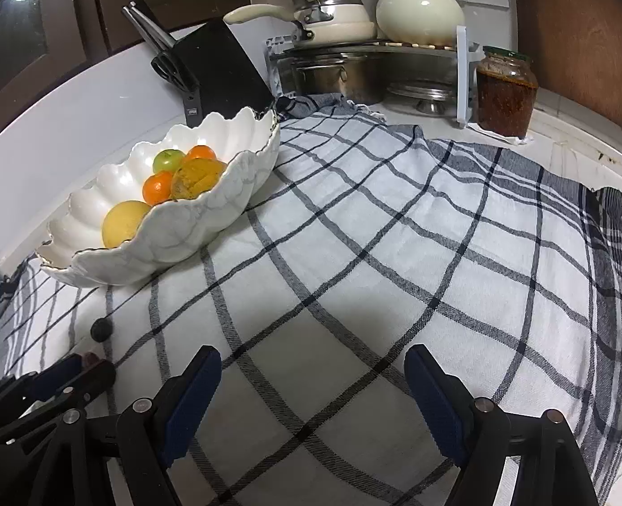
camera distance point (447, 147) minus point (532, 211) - 86 millimeters.
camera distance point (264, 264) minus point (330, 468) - 104 millimeters.
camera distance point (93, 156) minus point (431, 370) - 296 millimeters.
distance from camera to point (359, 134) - 336 millimeters.
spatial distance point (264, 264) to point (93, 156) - 461 millimeters.
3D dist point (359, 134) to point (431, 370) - 320 millimeters.
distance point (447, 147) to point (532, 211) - 129 millimeters.
